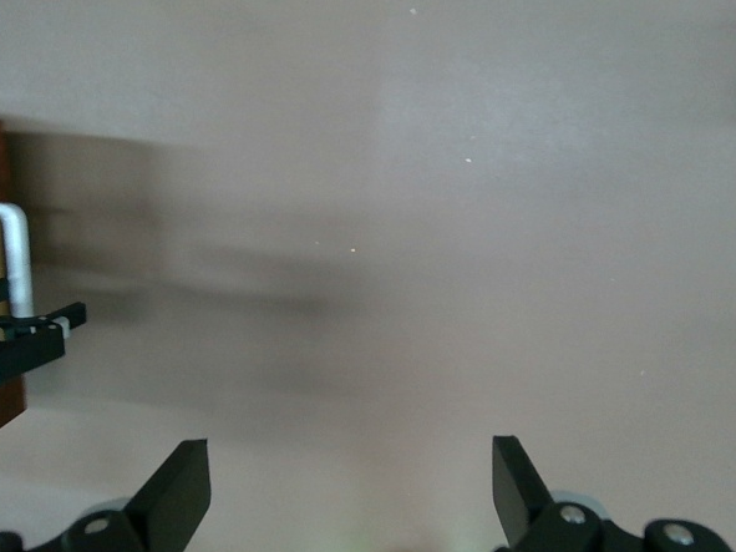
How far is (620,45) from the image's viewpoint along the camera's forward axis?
19.85 inches

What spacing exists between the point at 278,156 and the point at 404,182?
5.97 inches

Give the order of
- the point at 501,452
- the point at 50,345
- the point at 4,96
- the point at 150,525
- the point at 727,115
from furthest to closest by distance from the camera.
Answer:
the point at 4,96 > the point at 727,115 > the point at 50,345 > the point at 501,452 > the point at 150,525

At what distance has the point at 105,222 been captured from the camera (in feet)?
2.011

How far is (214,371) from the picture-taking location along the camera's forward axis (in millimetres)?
647

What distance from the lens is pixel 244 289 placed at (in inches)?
24.21

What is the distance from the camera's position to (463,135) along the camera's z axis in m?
0.543

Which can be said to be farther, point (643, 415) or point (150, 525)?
point (643, 415)

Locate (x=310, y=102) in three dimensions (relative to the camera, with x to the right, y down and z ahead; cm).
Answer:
(-6.5, -19.9, 55.3)

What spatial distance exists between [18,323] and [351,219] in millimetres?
350

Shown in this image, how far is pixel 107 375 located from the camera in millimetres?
665

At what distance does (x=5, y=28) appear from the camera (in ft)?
1.858

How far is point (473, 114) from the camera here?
537 mm

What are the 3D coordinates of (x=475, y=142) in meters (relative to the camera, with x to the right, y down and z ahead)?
(0.122, -0.152, 0.544)

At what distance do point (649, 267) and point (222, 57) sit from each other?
1.816 feet

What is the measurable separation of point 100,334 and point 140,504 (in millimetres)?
615

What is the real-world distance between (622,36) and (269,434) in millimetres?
643

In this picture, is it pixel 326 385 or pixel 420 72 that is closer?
pixel 420 72

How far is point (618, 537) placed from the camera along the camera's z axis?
0.336 feet

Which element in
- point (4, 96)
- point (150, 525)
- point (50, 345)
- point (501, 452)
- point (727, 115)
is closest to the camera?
point (150, 525)

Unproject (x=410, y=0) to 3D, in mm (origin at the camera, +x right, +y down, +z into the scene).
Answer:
(46, -299, 516)

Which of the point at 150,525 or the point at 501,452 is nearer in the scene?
the point at 150,525

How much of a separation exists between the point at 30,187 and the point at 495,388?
63.9 centimetres
